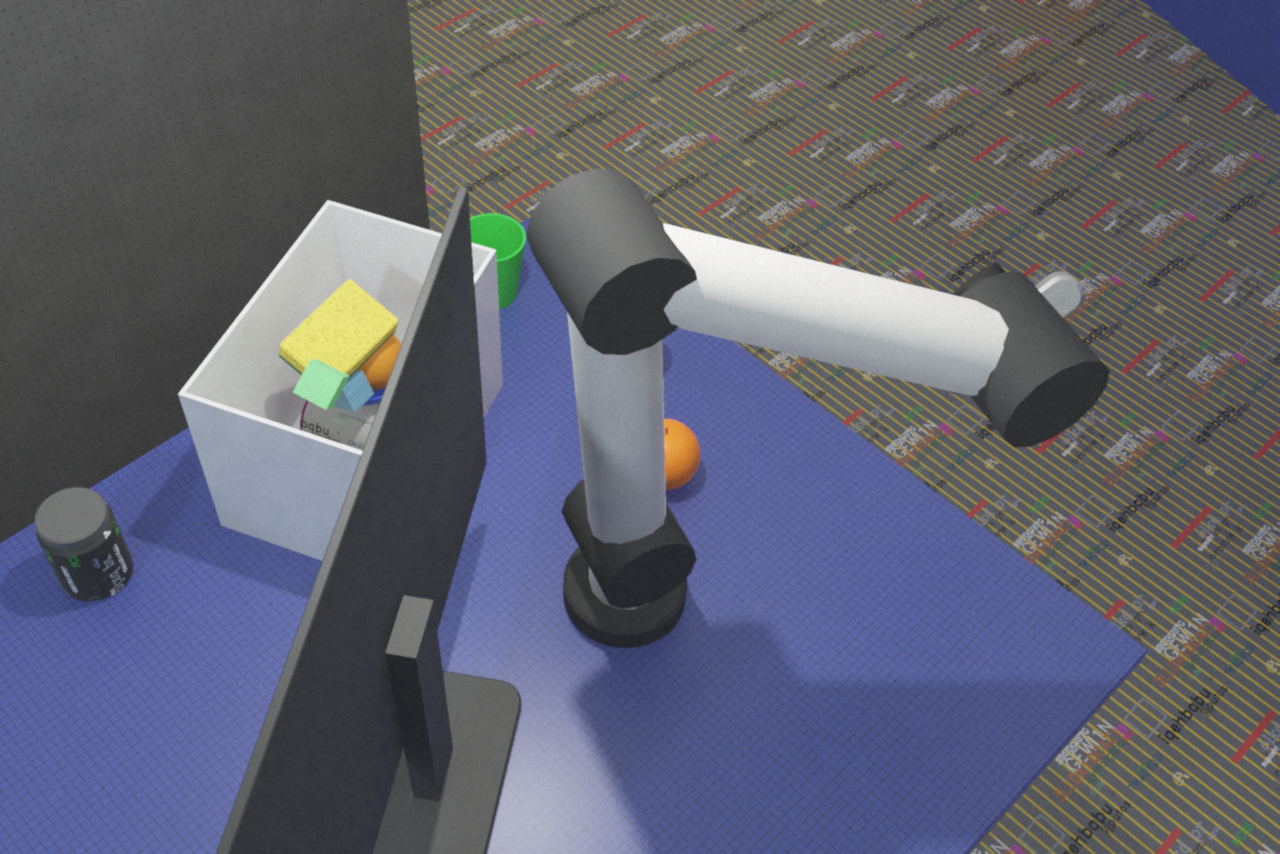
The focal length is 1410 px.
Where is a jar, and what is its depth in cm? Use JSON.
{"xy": [83, 544], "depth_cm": 138.8}
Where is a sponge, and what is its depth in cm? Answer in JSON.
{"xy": [340, 331], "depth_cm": 146.6}
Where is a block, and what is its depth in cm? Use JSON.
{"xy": [321, 384], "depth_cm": 140.6}
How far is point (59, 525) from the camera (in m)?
1.389
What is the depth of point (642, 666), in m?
1.442
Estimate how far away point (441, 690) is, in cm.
125.5
